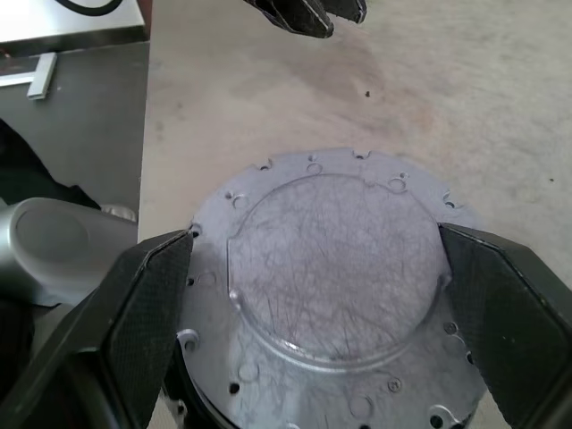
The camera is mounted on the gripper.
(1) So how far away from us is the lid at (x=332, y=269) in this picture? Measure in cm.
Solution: 9.3 centimeters.
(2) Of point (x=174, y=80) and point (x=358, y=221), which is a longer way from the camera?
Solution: Point (x=174, y=80).
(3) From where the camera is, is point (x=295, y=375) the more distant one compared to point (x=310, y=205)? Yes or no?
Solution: No.
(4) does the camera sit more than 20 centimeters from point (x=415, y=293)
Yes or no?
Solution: No.
